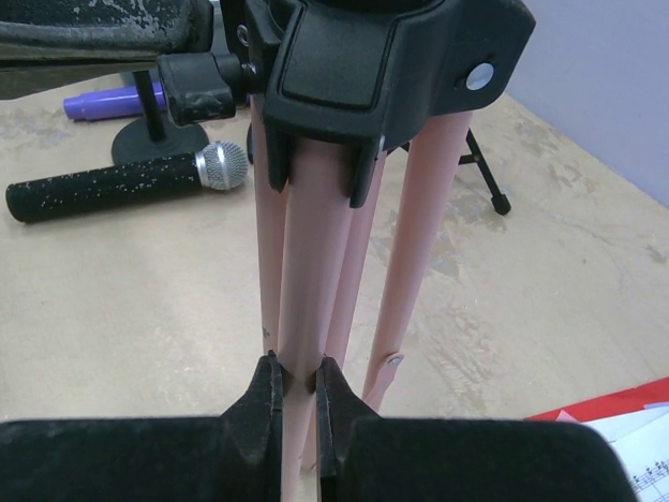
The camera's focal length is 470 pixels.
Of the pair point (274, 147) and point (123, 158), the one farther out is point (123, 158).
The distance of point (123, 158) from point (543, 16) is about 52.1 centimetres.
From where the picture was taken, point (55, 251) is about 43.3 centimetres away.
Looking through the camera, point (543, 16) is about 57.3 centimetres away.
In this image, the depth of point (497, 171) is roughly 54.8 centimetres.
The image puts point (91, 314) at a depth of 39.5 centimetres.
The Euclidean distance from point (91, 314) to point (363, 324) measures 23.9 centimetres.
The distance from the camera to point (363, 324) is 40.9 centimetres.
